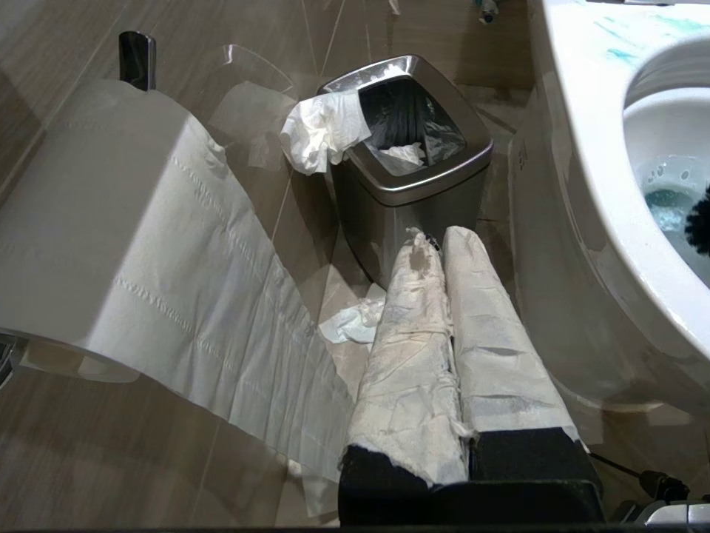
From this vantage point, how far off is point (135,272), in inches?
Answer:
6.9 inches
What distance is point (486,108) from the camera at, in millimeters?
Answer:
996 millimeters
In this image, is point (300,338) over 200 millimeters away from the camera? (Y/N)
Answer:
Y
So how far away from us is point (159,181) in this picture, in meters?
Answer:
0.186 meters
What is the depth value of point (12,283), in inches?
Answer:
6.2 inches
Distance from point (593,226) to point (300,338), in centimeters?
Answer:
25.6 centimeters
